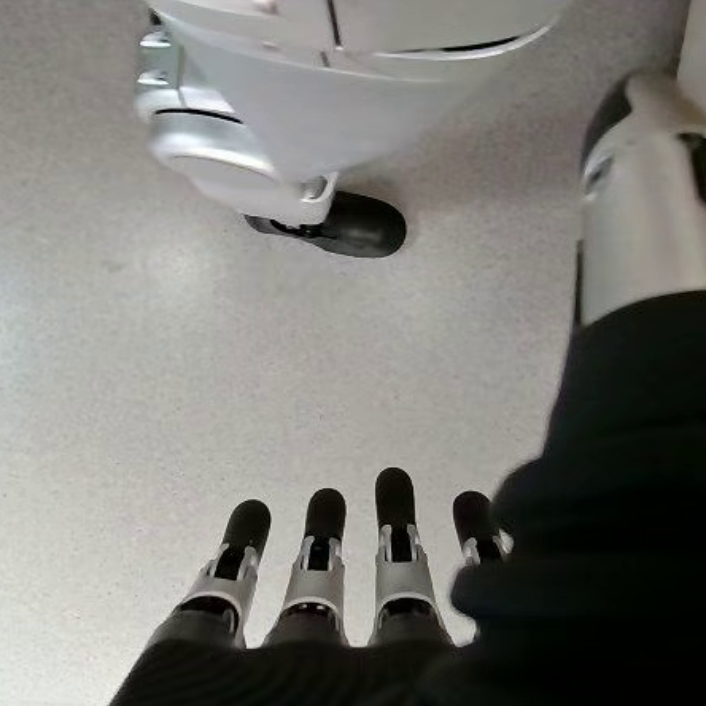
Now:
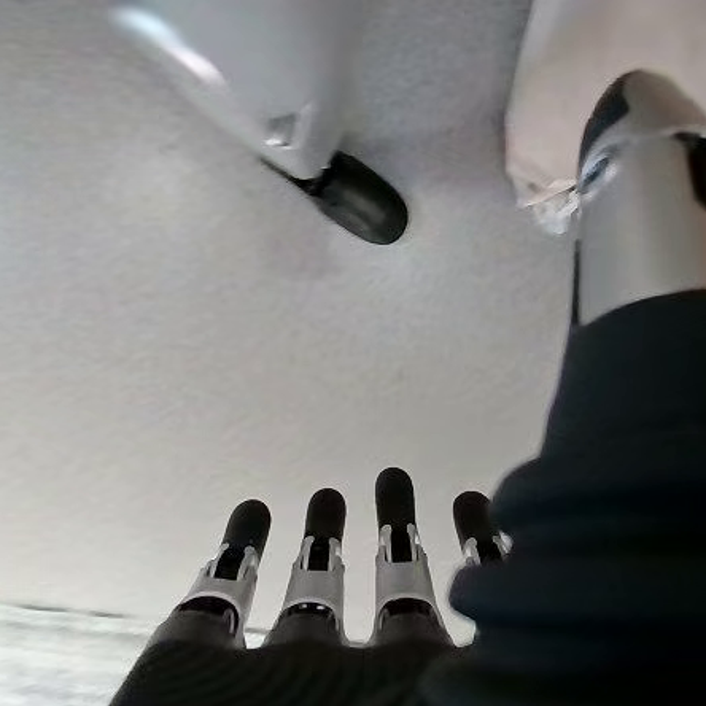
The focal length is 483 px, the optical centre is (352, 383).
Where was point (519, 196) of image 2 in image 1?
hidden
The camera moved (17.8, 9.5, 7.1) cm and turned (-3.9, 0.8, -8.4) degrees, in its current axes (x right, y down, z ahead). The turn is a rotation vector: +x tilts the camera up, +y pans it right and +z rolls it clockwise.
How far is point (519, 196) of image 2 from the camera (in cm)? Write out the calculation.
Same point in image 1: hidden, so can't triangulate
Estimated depth ≈ 48.0 cm
